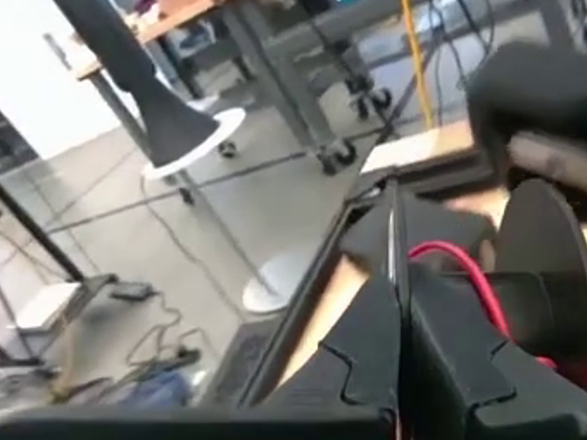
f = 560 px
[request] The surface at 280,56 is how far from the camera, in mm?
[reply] ~2434 mm
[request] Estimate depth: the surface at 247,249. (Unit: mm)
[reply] ~2499 mm
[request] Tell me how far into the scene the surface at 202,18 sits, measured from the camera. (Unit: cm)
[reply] ~251.4 cm
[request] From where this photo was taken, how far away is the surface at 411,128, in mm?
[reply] ~2576 mm
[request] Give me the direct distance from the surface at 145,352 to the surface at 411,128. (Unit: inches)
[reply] ~59.2 in
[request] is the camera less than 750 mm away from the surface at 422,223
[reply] yes
